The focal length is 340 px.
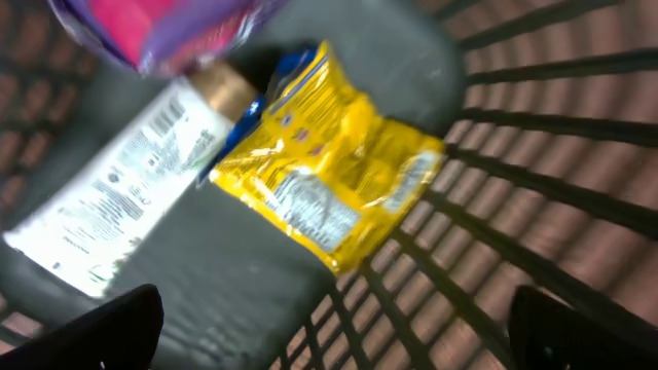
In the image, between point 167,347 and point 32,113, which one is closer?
point 32,113

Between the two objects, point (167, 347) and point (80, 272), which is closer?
point (80, 272)

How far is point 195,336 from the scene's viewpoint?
288 millimetres

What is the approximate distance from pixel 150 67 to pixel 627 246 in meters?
0.200

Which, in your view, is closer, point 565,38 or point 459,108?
point 565,38

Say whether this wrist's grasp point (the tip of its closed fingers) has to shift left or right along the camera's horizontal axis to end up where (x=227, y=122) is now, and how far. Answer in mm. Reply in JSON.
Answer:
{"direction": "left", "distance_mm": 69}

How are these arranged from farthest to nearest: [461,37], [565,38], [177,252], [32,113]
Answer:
[177,252] > [461,37] > [32,113] > [565,38]

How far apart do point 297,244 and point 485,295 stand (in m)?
0.158

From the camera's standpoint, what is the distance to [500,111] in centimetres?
23.4

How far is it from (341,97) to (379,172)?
0.067 meters

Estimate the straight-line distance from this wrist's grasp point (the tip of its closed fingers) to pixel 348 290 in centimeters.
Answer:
17.7

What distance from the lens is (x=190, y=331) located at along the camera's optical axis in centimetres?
28.6

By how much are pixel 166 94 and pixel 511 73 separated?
0.230 m

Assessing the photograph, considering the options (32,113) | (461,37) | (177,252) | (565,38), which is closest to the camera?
(565,38)

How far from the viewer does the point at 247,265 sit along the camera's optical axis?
28.0 cm

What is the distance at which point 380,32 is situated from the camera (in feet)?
0.832

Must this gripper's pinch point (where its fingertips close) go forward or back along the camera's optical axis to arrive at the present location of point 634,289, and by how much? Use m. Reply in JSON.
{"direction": "forward", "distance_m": 0.026}

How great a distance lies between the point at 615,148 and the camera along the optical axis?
0.154 meters

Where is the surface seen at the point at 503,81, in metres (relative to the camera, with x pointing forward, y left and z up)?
(0.229, -0.119, 0.072)

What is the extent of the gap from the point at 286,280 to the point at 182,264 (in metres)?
0.086

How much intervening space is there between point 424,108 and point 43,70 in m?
0.245

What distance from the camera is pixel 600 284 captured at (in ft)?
0.427

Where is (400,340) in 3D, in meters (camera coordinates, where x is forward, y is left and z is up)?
(0.191, -0.040, -0.089)

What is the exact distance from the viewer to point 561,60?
180 mm

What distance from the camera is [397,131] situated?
0.273 metres

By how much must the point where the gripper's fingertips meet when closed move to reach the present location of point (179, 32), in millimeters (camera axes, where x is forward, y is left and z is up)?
(31, 56, 92)

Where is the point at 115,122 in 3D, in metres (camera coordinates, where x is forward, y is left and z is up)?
(0.237, 0.154, 0.045)
